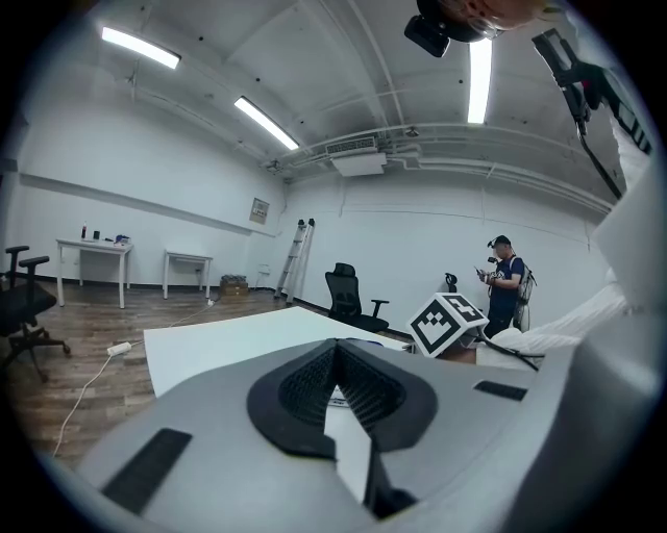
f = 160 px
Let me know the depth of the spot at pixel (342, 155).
93.7 in
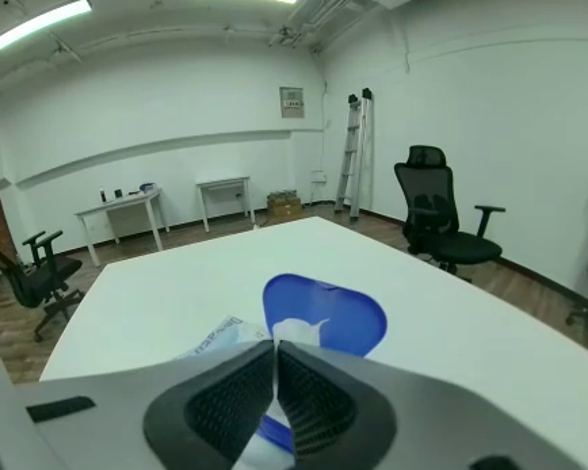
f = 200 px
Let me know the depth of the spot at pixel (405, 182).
56.6 in
